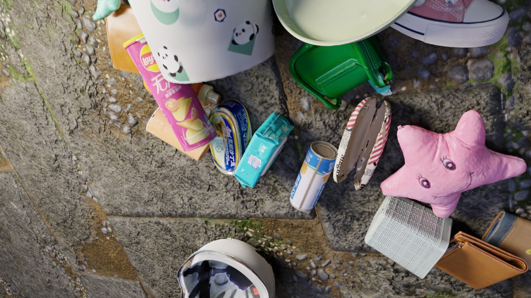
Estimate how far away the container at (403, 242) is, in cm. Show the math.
Edges: (376, 212), (444, 253)
Real size across the view ≈ 13.7 cm
Size in the image = sqrt((444 - 376)^2 + (253 - 212)^2) = 79 px
Focal length ≈ 380 px
Depth = focal length * real size / size in the image = 380 * 13.7 / 79 = 65.9 cm
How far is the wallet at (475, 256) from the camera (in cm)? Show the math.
Edges: (451, 239), (523, 272)
Real size across the view ≈ 13.2 cm
Size in the image = sqrt((523 - 451)^2 + (272 - 239)^2) = 79 px
Depth = focal length * real size / size in the image = 380 * 13.2 / 79 = 63.5 cm
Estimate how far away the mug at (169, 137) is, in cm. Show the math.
Edges: (150, 117), (203, 155)
Real size across the view ≈ 13.5 cm
Size in the image = sqrt((203 - 150)^2 + (155 - 117)^2) = 65 px
Depth = focal length * real size / size in the image = 380 * 13.5 / 65 = 78.9 cm
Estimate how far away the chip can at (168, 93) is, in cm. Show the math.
Edges: (138, 34), (202, 146)
Real size across the view ≈ 22.7 cm
Size in the image = sqrt((202 - 138)^2 + (146 - 34)^2) = 129 px
Depth = focal length * real size / size in the image = 380 * 22.7 / 129 = 66.9 cm
